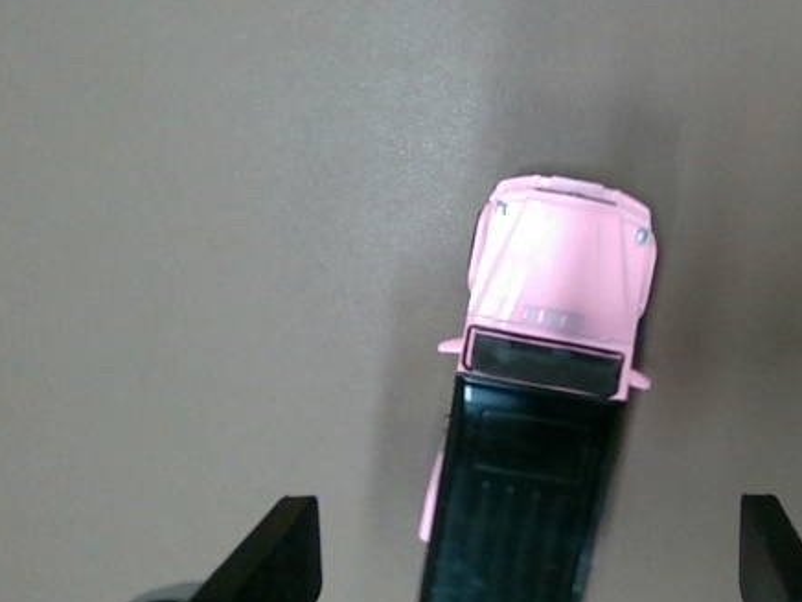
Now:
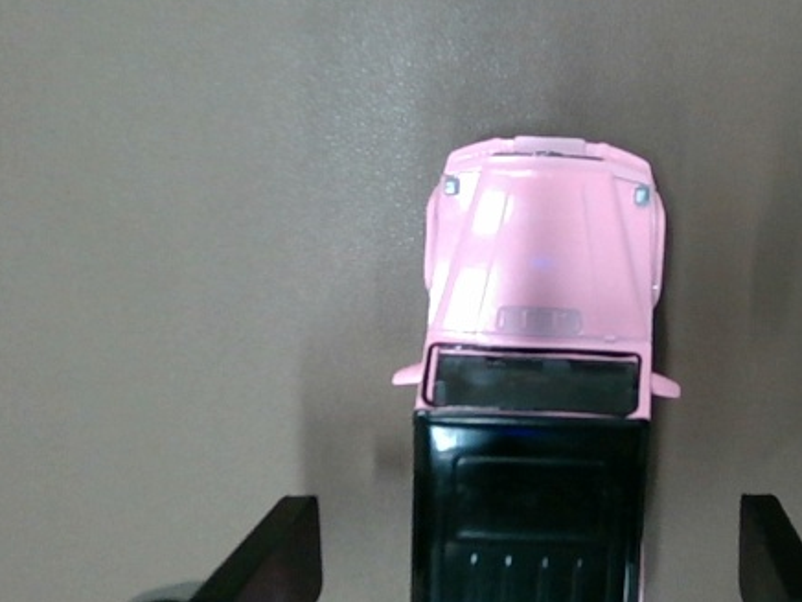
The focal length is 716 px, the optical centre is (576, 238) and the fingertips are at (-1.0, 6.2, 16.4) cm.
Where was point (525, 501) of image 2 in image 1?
[527, 449]
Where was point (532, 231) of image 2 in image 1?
[556, 252]
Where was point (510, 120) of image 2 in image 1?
[547, 157]
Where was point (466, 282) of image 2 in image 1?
[501, 283]
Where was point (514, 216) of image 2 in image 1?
[544, 239]
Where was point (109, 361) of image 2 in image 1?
[198, 304]
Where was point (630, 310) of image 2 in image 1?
[620, 320]
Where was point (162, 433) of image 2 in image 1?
[232, 365]
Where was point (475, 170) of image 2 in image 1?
[519, 199]
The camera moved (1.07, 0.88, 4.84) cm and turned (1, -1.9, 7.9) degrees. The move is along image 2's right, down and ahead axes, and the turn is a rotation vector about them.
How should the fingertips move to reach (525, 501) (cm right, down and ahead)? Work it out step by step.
In image 1: (527, 449)
Lens distortion: small
With the camera's turn undone = (527, 449) rotated by (-1, 1.9, -7.9) degrees = (581, 466)
Disparity in x = 581 - 525 = 56 px
Pixels from centre = 581 - 576 = 5 px
Depth = (focal length * move right - pixels from centre * move ahead) / disparity = (716 * 1.07 - 5 * 4.84) / 56 = (766.12 - 24.2) / 56 = 741.92 / 56 = 13.2 cm
Right of the camera = (x - centre x) * depth / focal length = (525 - 576) * 13.2 / 716 = -0.9 cm
Down from the camera = (y - centre y) * depth / focal length = (501 - 238) * 13.2 / 716 = 4.8 cm
From the fingertips = (right, down, depth) - fingertips = (-0.9, 4.8, 13.2) - (-1.0, 6.2, 16.4) = (0.1, -1.4, -3.2) cm
Between the fingers? maybe
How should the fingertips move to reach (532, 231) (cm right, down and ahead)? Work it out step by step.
In image 1: (556, 252)
Lens distortion: small
With the camera's turn undone = (556, 252) rotated by (-1, 1.9, -7.9) degrees = (583, 265)
Disparity in x = 583 - 532 = 51 px
Pixels from centre = 583 - 576 = 7 px
Depth = (focal length * move right - pixels from centre * move ahead) / disparity = (716 * 1.07 - 7 * 4.84) / 51 = (766.12 - 33.88) / 51 = 732.24 / 51 = 14.4 cm
Right of the camera = (x - centre x) * depth / focal length = (532 - 576) * 14.4 / 716 = -0.9 cm
Down from the camera = (y - centre y) * depth / focal length = (231 - 238) * 14.4 / 716 = -0.1 cm
From the fingertips = (right, down, depth) - fingertips = (-0.9, -0.1, 14.4) - (-1.0, 6.2, 16.4) = (0.1, -6.3, -2.0) cm
Between the fingers? no
